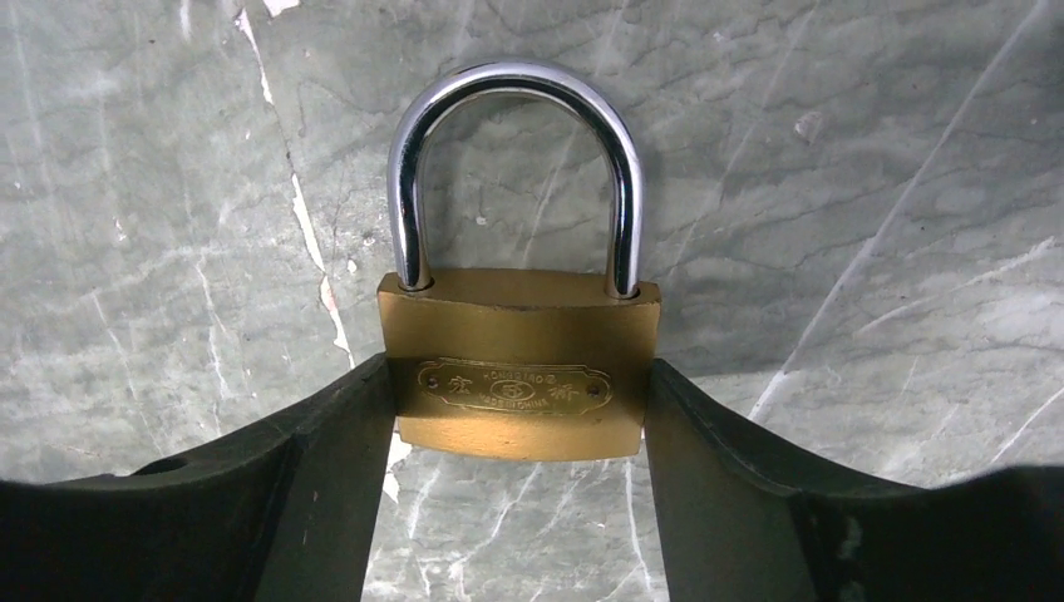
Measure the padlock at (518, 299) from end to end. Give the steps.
Actual span ≈ 9.7 cm
Opposite edges: (518, 60), (518, 459)
Apparent span = 459 - 60 = 399 px
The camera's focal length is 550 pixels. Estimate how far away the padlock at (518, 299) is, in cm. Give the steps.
Distance from the camera = focal length * actual span / apparent span = 550 * 9.7 / 399 = 13.4 cm
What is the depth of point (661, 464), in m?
0.118
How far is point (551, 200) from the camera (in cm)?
12.7
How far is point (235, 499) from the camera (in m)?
0.067
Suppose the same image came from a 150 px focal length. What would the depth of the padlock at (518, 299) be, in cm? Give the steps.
Distance from the camera = focal length * actual span / apparent span = 150 * 9.7 / 399 = 3.6 cm
